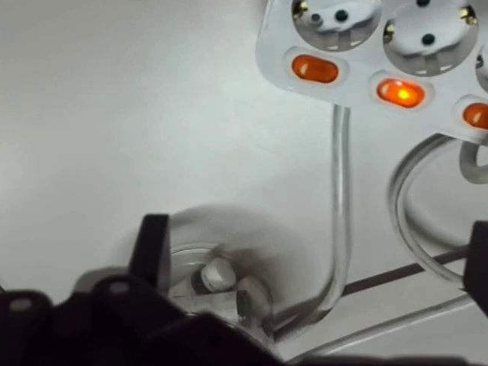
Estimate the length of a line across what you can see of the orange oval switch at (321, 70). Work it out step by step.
Physical size ≈ 2.2 cm
Edges: (291, 63), (338, 75)
Apparent size = √((338 − 291)² + (75 − 63)²) = 49 px
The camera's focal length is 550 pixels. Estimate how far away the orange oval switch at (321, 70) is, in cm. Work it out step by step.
Depth = focal length × physical size / apparent size = 550 × 2.2 / 49 = 24.7 cm
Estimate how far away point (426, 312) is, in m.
0.377
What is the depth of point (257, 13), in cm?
30.1
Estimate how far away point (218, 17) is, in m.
0.306
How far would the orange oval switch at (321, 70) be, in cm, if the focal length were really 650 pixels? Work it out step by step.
Depth = focal length × physical size / apparent size = 650 × 2.2 / 49 = 29.2 cm
